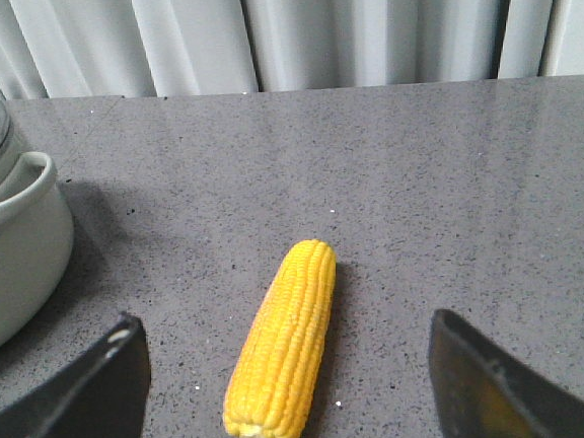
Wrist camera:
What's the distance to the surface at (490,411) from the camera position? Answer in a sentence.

The depth of the surface at (490,411) is 85 mm.

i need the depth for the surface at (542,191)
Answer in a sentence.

The distance from the camera to the surface at (542,191) is 451 mm.

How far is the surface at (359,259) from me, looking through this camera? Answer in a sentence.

In this image, the depth of the surface at (359,259) is roughly 416 mm.

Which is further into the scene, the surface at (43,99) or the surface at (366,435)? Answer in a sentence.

Between the surface at (43,99) and the surface at (366,435), the one lying at greater depth is the surface at (43,99).

